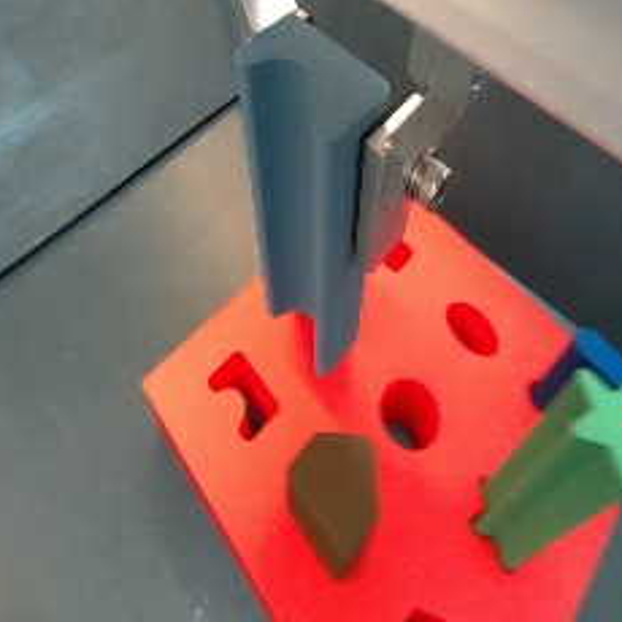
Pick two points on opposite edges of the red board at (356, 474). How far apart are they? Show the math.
Real span ≈ 19.2 cm
Edge pixels: (226, 532), (528, 399)
Apparent span = √((528 − 226)² + (532 − 399)²) = 330 px
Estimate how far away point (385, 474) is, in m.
0.240
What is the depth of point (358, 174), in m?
0.120
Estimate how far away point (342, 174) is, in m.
0.114
